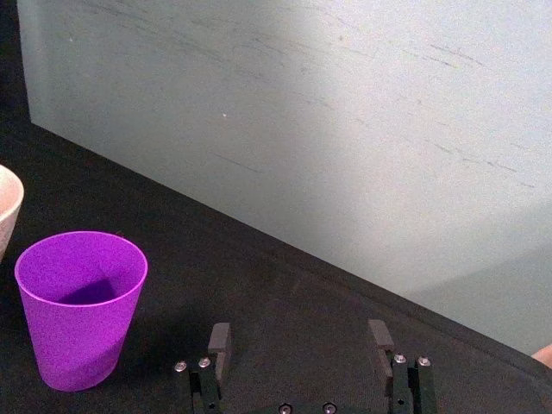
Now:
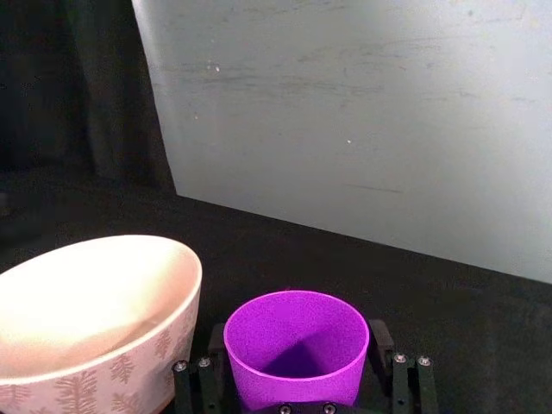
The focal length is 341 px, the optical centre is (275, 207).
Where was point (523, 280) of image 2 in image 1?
[309, 257]
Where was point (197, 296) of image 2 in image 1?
[11, 219]
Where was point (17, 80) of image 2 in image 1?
out of view
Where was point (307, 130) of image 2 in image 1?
[187, 93]
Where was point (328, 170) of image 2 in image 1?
[199, 136]
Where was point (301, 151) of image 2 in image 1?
[178, 111]
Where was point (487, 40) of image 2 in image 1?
[348, 65]
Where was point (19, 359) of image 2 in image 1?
out of view
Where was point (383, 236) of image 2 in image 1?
[236, 208]
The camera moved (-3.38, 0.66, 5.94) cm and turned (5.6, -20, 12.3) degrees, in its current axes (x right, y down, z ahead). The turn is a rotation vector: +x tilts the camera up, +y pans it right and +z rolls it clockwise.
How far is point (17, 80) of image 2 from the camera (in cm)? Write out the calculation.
Match in image 1: out of view, so can't triangulate
Depth: about 74.1 cm
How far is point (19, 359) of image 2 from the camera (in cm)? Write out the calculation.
Match in image 1: out of view, so can't triangulate
Depth: about 20.6 cm
